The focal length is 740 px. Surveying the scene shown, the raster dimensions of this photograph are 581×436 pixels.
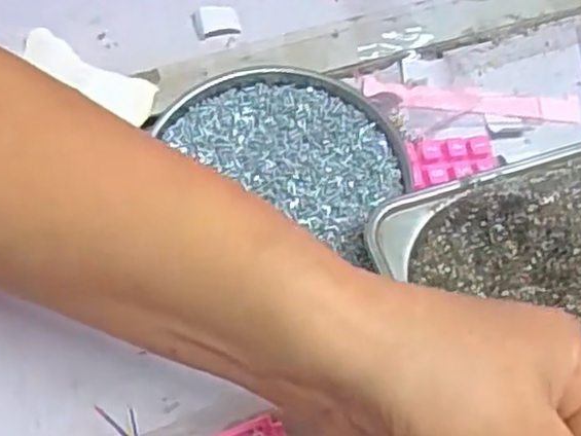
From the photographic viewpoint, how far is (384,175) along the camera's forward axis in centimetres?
38.2

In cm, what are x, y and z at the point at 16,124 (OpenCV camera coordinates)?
(-8.8, -3.0, 24.0)

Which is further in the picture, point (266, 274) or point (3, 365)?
point (3, 365)

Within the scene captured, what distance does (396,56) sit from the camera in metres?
0.43

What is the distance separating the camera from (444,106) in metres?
0.42

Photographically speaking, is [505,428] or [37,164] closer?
[505,428]

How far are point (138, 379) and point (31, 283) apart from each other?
10.8 cm

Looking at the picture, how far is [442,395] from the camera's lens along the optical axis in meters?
0.20

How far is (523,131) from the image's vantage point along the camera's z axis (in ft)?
1.36

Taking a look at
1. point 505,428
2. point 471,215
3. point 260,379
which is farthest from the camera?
point 471,215

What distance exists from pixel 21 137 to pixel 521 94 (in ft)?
0.97

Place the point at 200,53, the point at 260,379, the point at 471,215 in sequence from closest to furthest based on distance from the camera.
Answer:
the point at 260,379 < the point at 471,215 < the point at 200,53

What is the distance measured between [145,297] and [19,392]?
14.4 cm

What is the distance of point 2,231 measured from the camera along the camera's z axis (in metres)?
0.24

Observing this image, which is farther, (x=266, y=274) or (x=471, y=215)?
(x=471, y=215)

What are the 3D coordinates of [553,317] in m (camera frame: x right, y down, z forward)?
(0.085, 0.032, 0.234)

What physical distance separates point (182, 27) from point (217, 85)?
0.06 meters

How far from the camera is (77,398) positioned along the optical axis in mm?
343

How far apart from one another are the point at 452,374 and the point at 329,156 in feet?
0.67

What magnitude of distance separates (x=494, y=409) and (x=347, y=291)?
0.05 metres

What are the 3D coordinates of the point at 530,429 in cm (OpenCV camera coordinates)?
(6.6, 5.8, 20.0)

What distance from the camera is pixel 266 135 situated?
0.40 metres

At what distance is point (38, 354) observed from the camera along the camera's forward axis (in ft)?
1.15
